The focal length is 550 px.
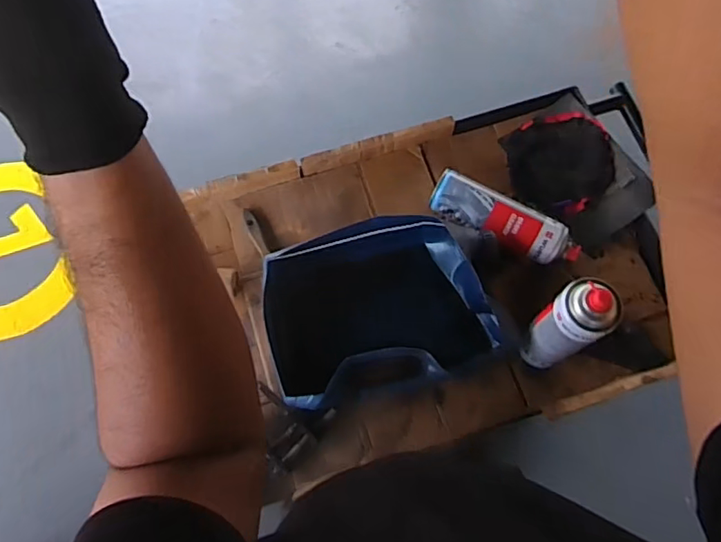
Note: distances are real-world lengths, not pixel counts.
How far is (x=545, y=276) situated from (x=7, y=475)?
1.772 meters

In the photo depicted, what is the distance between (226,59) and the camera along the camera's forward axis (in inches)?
81.34

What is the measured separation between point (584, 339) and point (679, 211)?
0.432 meters

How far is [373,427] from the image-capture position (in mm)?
768

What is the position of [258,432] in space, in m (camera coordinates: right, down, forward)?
(-0.070, 0.111, 0.378)

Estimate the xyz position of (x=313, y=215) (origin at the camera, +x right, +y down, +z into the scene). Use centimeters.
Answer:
(-7.3, -8.7, 85.5)

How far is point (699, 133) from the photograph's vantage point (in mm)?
201

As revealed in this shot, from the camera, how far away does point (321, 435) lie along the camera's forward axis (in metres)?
0.751

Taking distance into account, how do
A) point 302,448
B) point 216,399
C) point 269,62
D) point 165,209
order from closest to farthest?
point 165,209, point 216,399, point 302,448, point 269,62

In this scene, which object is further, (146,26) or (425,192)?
(146,26)

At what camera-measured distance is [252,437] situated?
0.370 meters

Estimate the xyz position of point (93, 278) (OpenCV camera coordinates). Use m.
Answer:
(-0.129, 0.004, 0.265)

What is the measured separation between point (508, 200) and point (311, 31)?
1.551 meters

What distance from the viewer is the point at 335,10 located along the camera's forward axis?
210.5 cm

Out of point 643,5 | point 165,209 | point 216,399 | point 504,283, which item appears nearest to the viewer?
point 643,5

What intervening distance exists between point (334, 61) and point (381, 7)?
0.329 meters

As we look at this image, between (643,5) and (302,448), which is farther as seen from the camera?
(302,448)

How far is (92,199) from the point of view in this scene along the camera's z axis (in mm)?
239

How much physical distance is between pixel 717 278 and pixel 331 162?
691 millimetres

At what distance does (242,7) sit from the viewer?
7.062 ft

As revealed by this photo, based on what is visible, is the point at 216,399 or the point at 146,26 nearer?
the point at 216,399

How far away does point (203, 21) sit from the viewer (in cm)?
212.6

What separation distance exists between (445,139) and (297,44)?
137.0 cm
